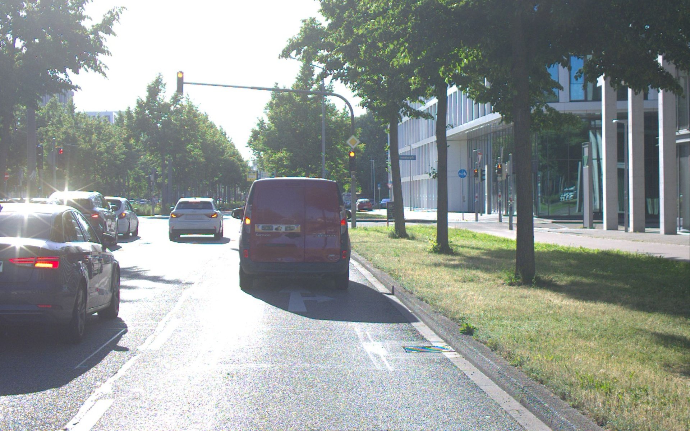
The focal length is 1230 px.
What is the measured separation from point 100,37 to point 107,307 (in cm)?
2595

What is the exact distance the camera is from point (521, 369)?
9.73m

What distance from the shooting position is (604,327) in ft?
40.5

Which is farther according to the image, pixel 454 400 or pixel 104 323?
pixel 104 323

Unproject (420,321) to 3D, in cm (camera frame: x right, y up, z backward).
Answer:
(92, -130, -1449)

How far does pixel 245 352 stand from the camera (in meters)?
11.4

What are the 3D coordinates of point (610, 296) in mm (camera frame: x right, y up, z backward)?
(3505, -1112, -16154)

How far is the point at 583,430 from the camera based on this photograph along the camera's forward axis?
738 centimetres

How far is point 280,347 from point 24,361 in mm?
2414

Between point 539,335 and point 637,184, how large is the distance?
133 ft

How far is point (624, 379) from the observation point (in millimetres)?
8905

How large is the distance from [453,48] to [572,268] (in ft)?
16.7

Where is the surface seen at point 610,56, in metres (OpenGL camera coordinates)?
(4.46, 2.56, -20.52)

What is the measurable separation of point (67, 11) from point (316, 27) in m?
7.56

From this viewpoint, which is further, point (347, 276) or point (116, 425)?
point (347, 276)

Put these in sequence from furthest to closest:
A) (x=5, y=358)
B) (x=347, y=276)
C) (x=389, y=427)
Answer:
(x=347, y=276), (x=5, y=358), (x=389, y=427)

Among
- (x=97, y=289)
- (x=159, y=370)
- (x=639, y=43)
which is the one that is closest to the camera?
(x=159, y=370)

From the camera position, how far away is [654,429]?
6.95 meters

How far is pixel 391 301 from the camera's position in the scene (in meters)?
17.0

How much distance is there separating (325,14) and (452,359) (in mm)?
27448

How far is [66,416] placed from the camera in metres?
8.12

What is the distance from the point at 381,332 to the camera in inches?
529

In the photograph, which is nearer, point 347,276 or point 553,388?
point 553,388
